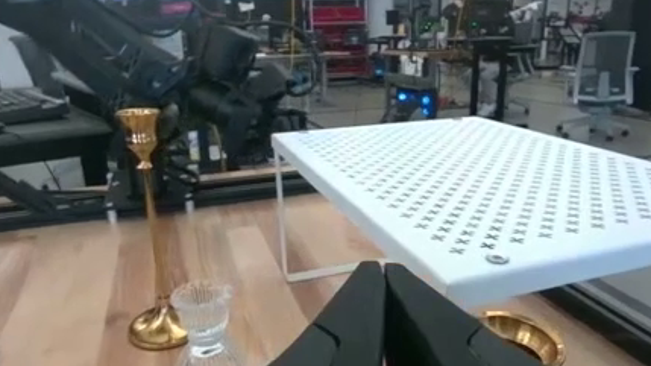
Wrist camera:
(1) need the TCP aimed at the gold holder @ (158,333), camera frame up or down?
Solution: Down.
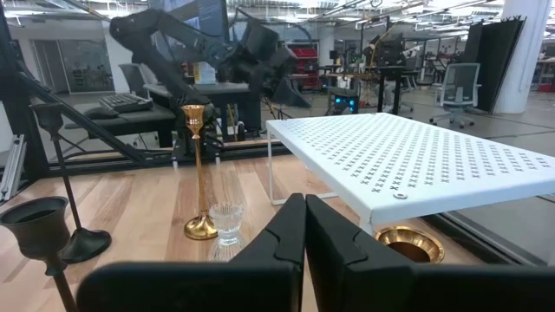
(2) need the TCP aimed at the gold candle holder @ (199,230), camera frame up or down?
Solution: Down.
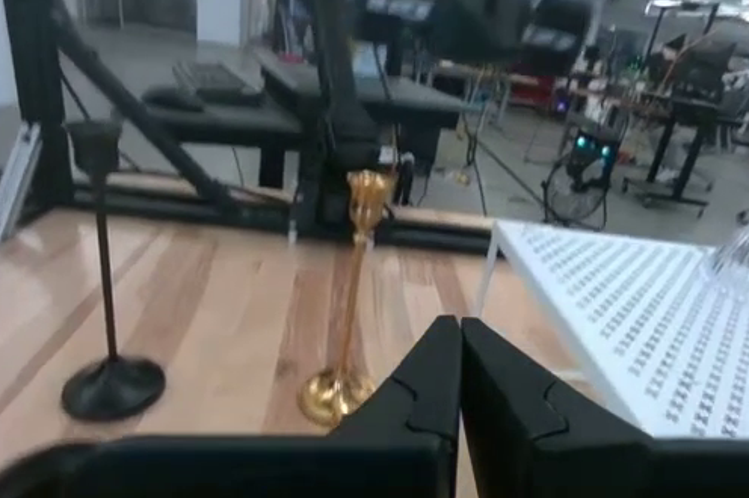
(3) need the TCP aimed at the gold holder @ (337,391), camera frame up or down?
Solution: Down.
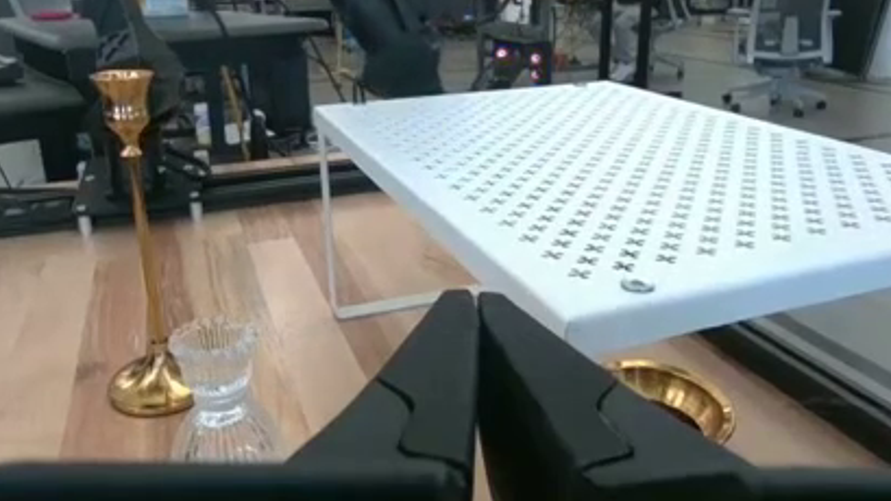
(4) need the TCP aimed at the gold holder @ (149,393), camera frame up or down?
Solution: Down.
